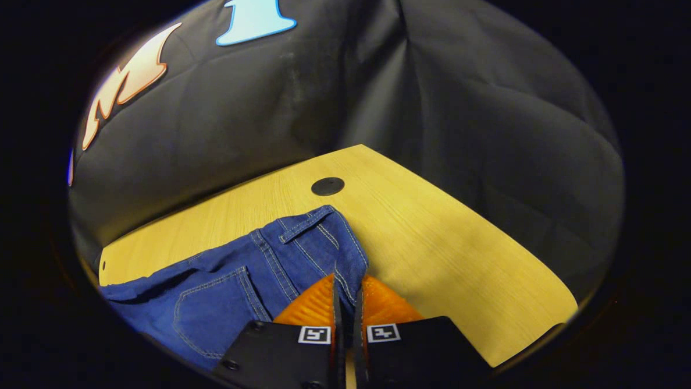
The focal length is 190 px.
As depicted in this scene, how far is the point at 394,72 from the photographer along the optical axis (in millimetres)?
374

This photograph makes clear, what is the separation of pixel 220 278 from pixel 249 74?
1.217 ft

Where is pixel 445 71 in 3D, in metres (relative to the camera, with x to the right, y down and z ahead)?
(0.274, -0.385, 0.347)

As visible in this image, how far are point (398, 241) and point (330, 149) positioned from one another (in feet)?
1.04

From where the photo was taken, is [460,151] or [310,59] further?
[460,151]

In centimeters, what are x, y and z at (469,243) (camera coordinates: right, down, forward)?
(13.8, 6.2, 16.8)

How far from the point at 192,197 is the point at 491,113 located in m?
0.78

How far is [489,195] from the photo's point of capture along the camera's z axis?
469 millimetres

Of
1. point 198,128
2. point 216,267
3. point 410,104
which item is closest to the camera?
point 216,267

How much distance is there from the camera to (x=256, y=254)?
17.8 centimetres

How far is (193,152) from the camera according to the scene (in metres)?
0.27

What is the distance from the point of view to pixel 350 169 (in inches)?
13.71

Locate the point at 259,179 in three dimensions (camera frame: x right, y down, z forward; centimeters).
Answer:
(-18.3, -3.7, 36.7)

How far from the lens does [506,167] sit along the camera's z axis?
1.250ft

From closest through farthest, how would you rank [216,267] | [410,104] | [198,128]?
[216,267] → [198,128] → [410,104]

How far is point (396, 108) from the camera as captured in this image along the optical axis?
0.45 metres

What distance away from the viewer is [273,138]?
0.34 metres

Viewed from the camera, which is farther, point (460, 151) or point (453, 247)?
point (460, 151)

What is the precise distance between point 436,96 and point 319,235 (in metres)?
0.53

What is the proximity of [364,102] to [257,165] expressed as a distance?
0.979 ft

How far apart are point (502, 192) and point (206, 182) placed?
2.590 feet

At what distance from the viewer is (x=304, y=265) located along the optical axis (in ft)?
0.53
